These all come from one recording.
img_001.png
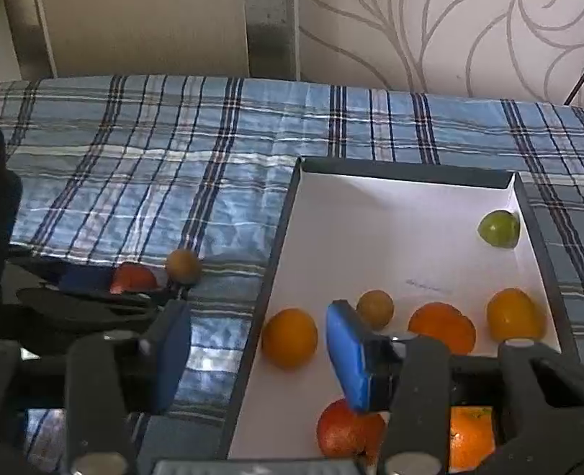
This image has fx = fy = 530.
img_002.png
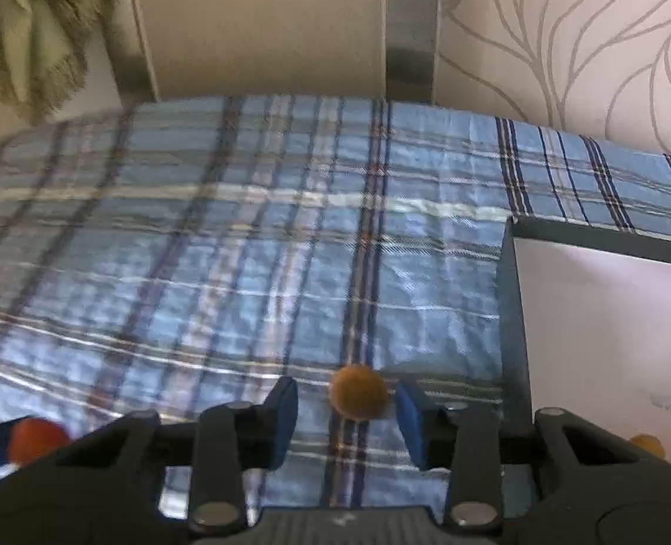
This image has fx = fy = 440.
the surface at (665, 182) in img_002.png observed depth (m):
0.31
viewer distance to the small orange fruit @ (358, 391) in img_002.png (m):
0.18
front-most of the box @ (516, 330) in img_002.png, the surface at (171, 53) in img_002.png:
box @ (516, 330) in img_002.png
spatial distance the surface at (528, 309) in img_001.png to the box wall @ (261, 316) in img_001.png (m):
0.16
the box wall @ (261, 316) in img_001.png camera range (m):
0.30
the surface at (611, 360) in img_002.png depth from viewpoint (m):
0.19
